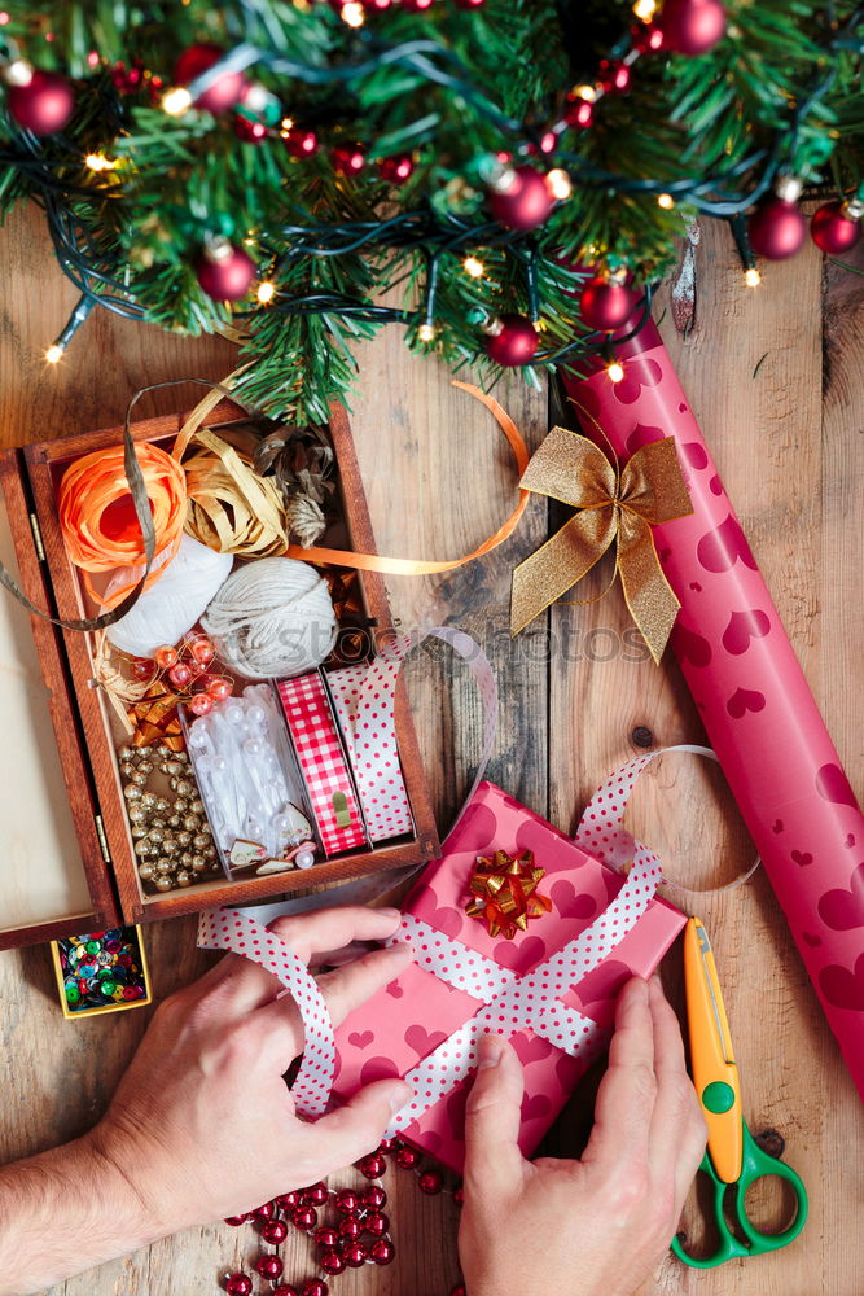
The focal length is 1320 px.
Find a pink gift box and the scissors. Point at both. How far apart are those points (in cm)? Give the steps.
Pink gift box: pixel (450, 1008), depth ≈ 63.6 cm
Scissors: pixel (727, 1117), depth ≈ 64.4 cm
Offset in the image plane ≈ 14.6 cm
Depth offset = 64.4 - 63.6 = 0.8 cm
Straight-line distance = √(offset in the image plane² + depth offset²) = √(14.6² + 0.8²) = 14.6 cm
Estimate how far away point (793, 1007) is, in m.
0.656
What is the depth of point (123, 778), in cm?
61.0
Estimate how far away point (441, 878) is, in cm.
64.0
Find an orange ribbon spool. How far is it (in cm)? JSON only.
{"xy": [115, 513], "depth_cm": 59.5}
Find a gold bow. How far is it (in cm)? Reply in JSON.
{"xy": [604, 526], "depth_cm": 63.0}
